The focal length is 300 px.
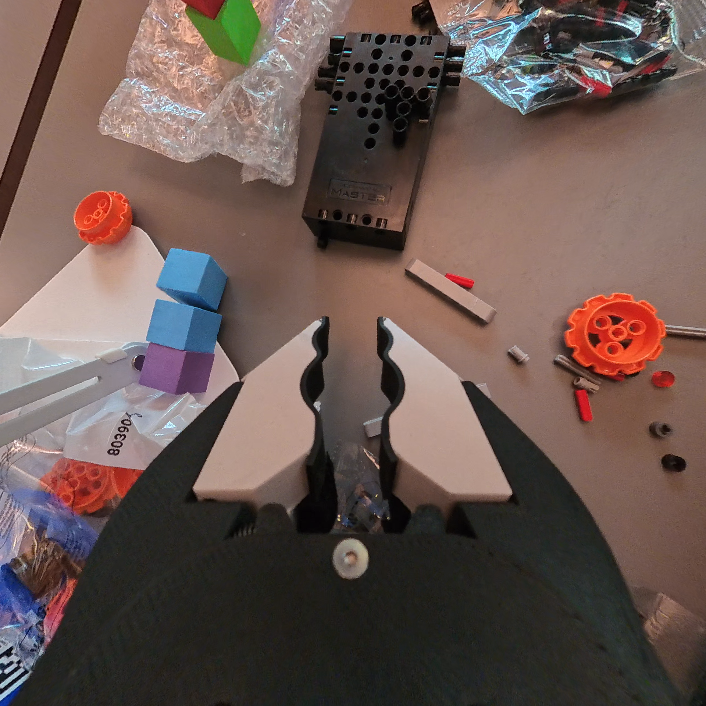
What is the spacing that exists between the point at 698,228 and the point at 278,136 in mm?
224

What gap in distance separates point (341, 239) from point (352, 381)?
87 millimetres

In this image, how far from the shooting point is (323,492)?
0.551 feet

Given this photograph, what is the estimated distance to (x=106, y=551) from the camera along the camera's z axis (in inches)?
2.12

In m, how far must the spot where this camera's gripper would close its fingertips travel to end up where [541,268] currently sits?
0.107

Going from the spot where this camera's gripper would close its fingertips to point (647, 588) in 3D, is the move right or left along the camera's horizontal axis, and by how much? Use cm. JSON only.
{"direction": "right", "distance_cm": 14.4}

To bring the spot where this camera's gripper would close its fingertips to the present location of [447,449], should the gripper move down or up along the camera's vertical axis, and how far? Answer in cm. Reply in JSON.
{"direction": "down", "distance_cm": 3.9}

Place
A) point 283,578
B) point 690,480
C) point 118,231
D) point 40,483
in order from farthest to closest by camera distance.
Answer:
point 118,231, point 40,483, point 690,480, point 283,578

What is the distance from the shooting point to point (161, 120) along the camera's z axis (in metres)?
0.181

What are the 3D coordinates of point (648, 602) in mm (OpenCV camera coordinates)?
(143, 121, 143)

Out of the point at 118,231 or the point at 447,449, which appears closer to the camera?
the point at 447,449

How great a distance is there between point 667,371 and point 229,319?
24.2 centimetres

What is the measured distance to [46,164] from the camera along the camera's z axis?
0.737ft

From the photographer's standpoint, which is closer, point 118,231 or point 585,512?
point 585,512

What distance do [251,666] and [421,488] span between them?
0.041 metres

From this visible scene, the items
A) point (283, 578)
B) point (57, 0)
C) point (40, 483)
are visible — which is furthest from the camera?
point (57, 0)

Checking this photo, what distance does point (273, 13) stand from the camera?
0.167 metres

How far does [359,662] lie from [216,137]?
0.722ft

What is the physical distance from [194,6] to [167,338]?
0.571 feet

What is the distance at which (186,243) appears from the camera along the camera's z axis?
20.1 cm

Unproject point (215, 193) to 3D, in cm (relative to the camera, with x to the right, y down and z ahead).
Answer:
(-9.3, -10.7, 19.9)

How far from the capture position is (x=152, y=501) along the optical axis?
0.201 ft

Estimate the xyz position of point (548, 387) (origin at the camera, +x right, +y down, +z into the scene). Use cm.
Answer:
(10.4, 1.8, 15.8)

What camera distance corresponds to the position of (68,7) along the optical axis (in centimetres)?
22.9

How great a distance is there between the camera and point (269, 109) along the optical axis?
160 millimetres

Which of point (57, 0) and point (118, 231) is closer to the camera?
point (118, 231)

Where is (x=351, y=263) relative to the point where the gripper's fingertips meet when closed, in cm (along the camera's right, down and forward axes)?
(-0.1, -3.9, 2.9)
